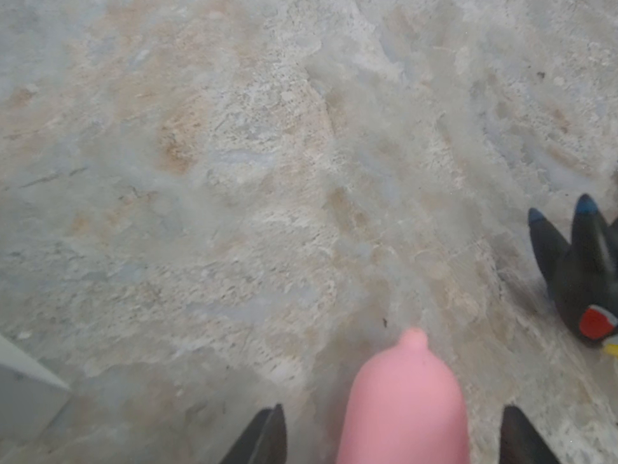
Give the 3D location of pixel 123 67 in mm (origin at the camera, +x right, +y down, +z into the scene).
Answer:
(-71, -62, 180)

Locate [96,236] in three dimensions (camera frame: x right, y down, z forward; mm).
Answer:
(-63, 0, 149)

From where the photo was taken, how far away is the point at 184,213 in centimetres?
15.1

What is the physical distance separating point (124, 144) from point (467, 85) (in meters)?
0.14

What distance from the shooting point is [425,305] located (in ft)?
0.43

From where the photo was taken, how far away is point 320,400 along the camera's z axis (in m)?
0.12

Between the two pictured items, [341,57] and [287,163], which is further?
[341,57]

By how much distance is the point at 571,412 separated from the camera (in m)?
0.12

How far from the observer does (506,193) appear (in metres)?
0.15

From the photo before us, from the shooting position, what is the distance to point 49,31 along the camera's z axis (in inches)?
7.48

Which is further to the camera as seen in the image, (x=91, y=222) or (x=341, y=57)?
(x=341, y=57)

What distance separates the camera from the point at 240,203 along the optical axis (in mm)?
151

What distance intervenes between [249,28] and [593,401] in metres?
0.18

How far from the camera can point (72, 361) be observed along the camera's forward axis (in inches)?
5.25

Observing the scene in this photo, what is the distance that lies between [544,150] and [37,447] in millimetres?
179

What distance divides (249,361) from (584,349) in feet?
0.33

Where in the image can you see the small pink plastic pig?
[404,443]

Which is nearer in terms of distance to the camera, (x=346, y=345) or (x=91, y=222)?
(x=346, y=345)
